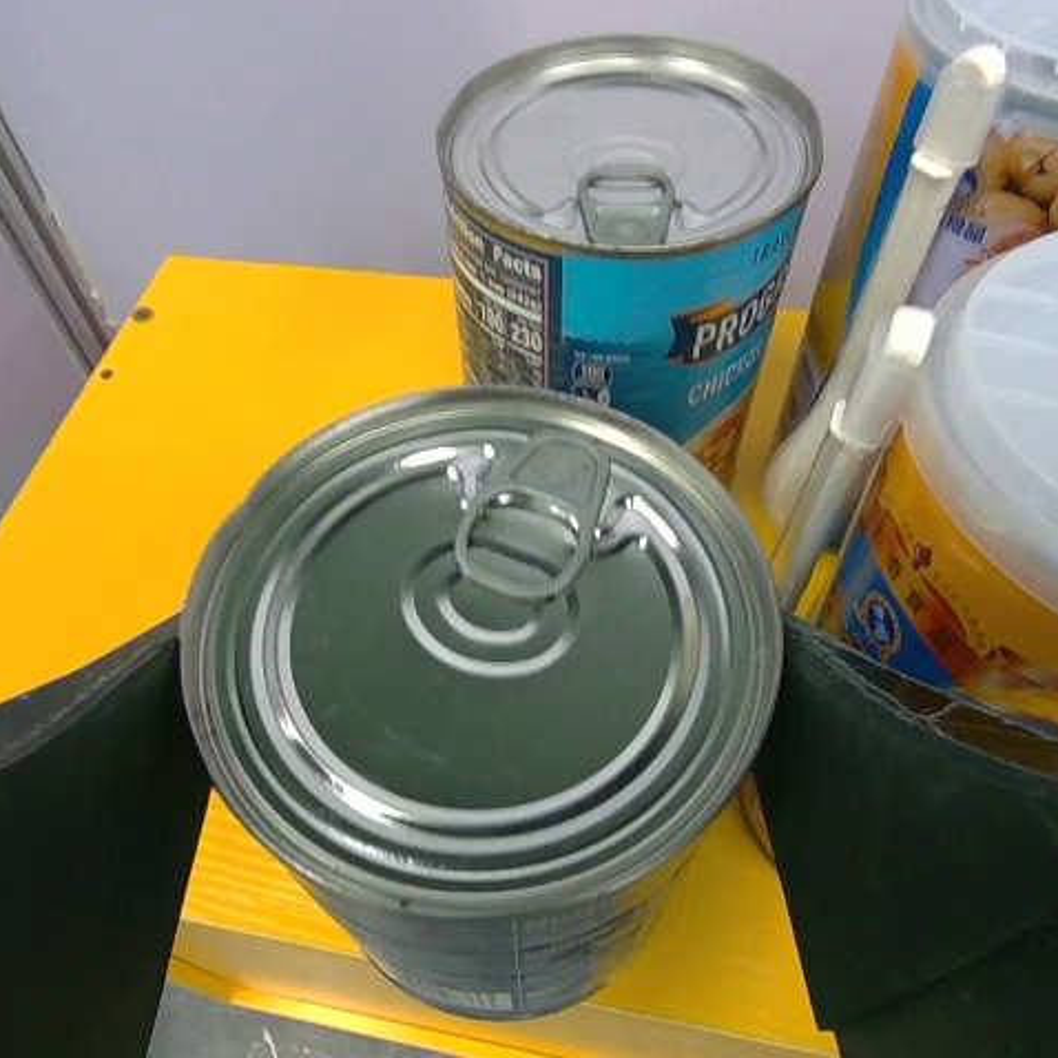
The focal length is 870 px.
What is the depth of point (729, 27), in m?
0.352
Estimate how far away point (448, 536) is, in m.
0.126
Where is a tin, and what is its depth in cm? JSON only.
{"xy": [483, 625], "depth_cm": 11.8}
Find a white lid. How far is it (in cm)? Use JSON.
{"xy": [1054, 415], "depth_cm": 9.8}
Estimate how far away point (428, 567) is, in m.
0.124
